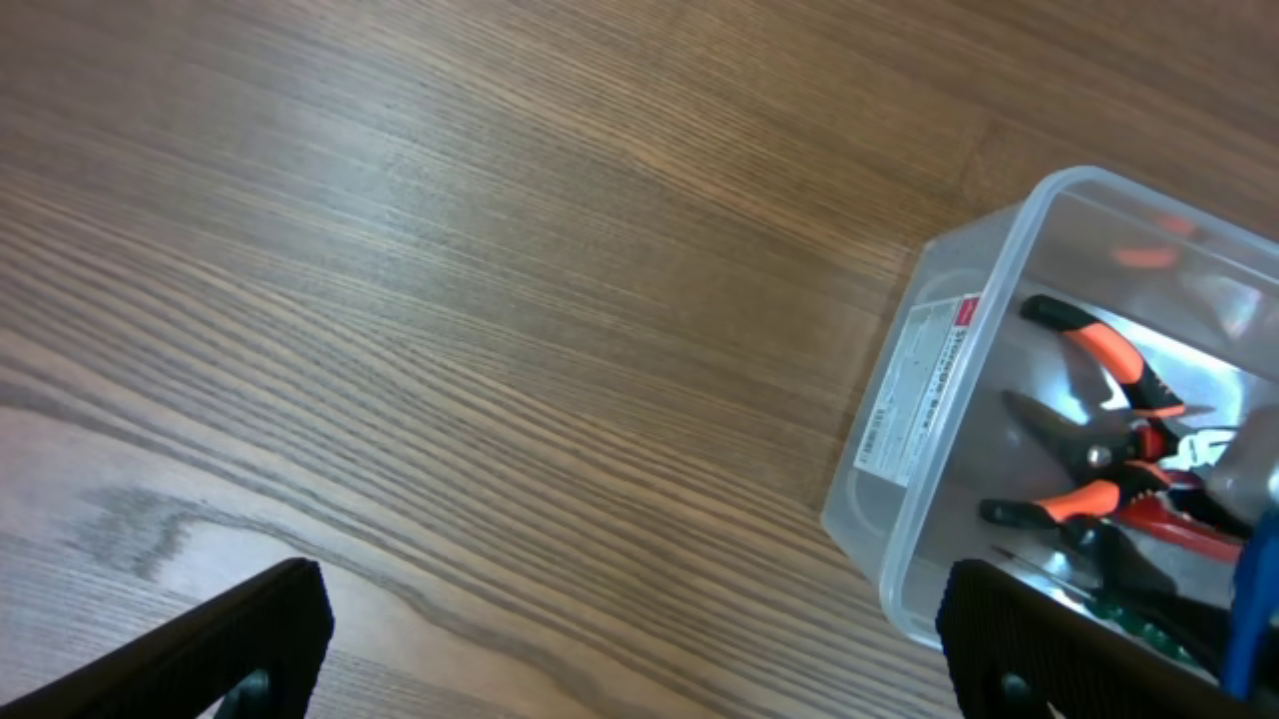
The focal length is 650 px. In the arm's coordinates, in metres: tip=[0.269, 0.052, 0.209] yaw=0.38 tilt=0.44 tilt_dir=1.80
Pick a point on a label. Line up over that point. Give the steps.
Label: at (934, 330)
Spot straight below the gripper: (603, 420)
Offset right in the image ≈ 0.135 m
Offset up in the image ≈ 0.044 m
Image right, in the arm's axes = (cos(yaw), sin(yaw)) = (cos(0.38), sin(0.38)) = (0.929, 0.371)
Image up, in the arm's axes = (-sin(yaw), cos(yaw)) = (-0.371, 0.929)
Move = offset right × image right + offset up × image up = 0.135 × (0.929, 0.371) + 0.044 × (-0.371, 0.929) = (0.109, 0.091) m
Target = tip + move = (0.269, 0.052) + (0.109, 0.091) = (0.378, 0.143) m
Length of the move = √(0.109² + 0.091²) = 0.142 m
Lined up before moving (within 0.02 m)? 0.142 ≥ 0.02, so no
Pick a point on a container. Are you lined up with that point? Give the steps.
Container: at (980, 272)
Spot straight below the gripper: (603, 420)
Offset right in the image ≈ 0.138 m
Offset up in the image ≈ 0.065 m
Image right, in the arm's axes = (cos(yaw), sin(yaw)) = (cos(0.38), sin(0.38)) = (0.929, 0.371)
Image up, in the arm's axes = (-sin(yaw), cos(yaw)) = (-0.371, 0.929)
Move = offset right × image right + offset up × image up = 0.138 × (0.929, 0.371) + 0.065 × (-0.371, 0.929) = (0.104, 0.112) m
Target = tip + move = (0.269, 0.052) + (0.104, 0.112) = (0.373, 0.164) m
Length of the move = √(0.104² + 0.112²) = 0.153 m
Lined up (within 0.02 m)? 0.153 ≥ 0.02, so no
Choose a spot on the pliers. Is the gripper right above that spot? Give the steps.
Pliers: at (1126, 462)
Spot straight below the gripper: (603, 420)
Offset right in the image ≈ 0.265 m
Offset up in the image ≈ -0.020 m
Image right, in the arm's axes = (cos(yaw), sin(yaw)) = (cos(0.38), sin(0.38)) = (0.929, 0.371)
Image up, in the arm's axes = (-sin(yaw), cos(yaw)) = (-0.371, 0.929)
Move = offset right × image right + offset up × image up = 0.265 × (0.929, 0.371) + (-0.020) × (-0.371, 0.929) = (0.254, 0.080) m
Target = tip + move = (0.269, 0.052) + (0.254, 0.080) = (0.523, 0.132) m
Length of the move = √(0.254² + 0.080²) = 0.266 m
Lined up (within 0.02 m)? 0.266 ≥ 0.02, so no
